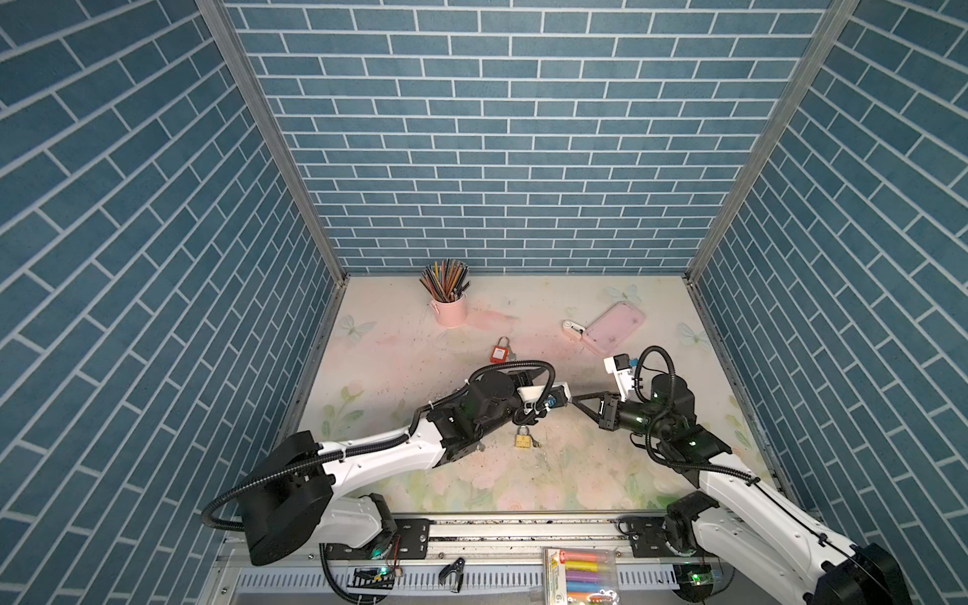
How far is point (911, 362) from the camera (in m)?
0.60
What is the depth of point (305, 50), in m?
0.78
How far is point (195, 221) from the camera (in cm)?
68.2
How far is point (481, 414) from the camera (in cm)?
59.8
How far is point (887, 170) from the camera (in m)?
0.64
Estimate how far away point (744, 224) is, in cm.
102.5
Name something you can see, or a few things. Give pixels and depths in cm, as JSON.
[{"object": "pink pencil cup", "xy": [449, 314], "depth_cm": 104.3}, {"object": "aluminium front rail", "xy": [445, 541], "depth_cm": 76.4}, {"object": "white small device", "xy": [567, 324], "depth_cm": 108.0}, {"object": "coloured pencils bundle", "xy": [446, 280], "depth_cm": 105.4}, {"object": "pink case", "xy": [621, 319], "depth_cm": 110.2}]
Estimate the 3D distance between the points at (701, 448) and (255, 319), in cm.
93.9
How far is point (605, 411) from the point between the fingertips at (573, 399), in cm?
7.6
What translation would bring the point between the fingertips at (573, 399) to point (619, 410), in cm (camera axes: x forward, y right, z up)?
-7.3, 7.3, -0.3
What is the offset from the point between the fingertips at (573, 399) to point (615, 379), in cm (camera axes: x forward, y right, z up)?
-5.5, 7.1, 5.3
